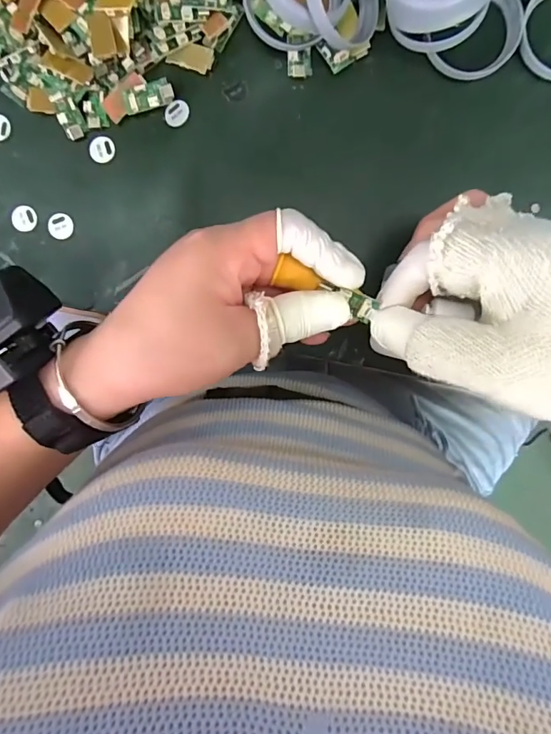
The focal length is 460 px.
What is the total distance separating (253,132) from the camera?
0.967 feet

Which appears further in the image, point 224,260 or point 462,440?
point 462,440

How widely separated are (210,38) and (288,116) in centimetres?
6.7

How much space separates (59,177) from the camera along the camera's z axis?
303mm

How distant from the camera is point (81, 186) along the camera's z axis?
0.996 feet

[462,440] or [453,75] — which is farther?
[462,440]

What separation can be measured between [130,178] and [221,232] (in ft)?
0.467

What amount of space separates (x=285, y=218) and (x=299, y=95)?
0.139 m

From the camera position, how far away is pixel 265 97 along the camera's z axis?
0.291 meters

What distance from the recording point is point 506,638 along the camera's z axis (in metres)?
0.180

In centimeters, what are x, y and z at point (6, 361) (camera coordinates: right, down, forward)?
(-12.0, -0.3, 20.3)

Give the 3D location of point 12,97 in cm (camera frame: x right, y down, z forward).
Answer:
(-17.4, -17.9, 29.1)

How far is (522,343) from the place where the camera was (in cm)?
19.2

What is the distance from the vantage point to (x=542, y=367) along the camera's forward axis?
191 mm

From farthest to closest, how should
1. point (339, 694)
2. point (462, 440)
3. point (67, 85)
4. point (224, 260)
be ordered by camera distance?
point (462, 440), point (67, 85), point (224, 260), point (339, 694)

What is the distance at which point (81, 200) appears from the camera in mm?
304

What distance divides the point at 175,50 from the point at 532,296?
10.25 inches

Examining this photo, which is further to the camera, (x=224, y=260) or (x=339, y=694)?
(x=224, y=260)

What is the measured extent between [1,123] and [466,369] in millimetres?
330

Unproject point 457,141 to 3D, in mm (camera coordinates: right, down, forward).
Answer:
(120, -150, 303)

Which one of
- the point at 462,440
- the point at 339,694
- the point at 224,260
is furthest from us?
the point at 462,440

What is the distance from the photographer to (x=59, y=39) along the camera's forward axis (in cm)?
28.1

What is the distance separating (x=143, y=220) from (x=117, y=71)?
0.309 ft
